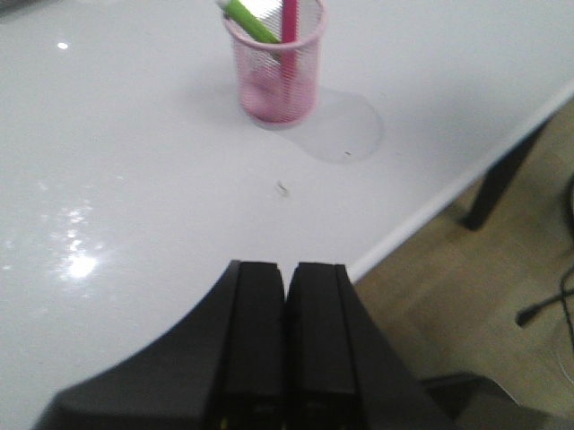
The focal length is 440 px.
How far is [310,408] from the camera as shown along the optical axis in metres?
0.070

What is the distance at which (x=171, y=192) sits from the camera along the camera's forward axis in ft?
1.301

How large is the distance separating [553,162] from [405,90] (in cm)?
107.4

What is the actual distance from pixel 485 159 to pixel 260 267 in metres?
0.367

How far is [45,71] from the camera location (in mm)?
472

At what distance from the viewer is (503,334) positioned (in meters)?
1.053

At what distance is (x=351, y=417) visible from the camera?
0.231ft

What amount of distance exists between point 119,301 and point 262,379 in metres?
0.306

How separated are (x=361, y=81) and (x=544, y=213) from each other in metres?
0.996

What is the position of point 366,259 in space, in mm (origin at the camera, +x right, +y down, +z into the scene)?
(65, 53, 364)

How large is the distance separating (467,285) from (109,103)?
3.192ft

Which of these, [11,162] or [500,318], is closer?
[11,162]

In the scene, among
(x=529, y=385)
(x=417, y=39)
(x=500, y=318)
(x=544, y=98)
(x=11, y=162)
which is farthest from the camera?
(x=500, y=318)

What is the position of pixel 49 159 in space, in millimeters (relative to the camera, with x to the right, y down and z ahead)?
(-222, -33, 414)

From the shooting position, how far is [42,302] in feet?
1.131

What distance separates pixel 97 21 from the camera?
1.681 feet

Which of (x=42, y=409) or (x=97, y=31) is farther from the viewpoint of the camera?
(x=97, y=31)

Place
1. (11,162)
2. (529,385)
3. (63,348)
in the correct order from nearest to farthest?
(63,348) < (11,162) < (529,385)

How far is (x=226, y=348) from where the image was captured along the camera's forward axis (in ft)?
0.255

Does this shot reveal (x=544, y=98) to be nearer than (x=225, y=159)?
No

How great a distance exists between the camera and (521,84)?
465 mm

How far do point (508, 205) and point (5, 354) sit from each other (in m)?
1.225

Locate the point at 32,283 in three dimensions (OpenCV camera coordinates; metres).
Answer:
(-0.202, 0.070, 0.352)
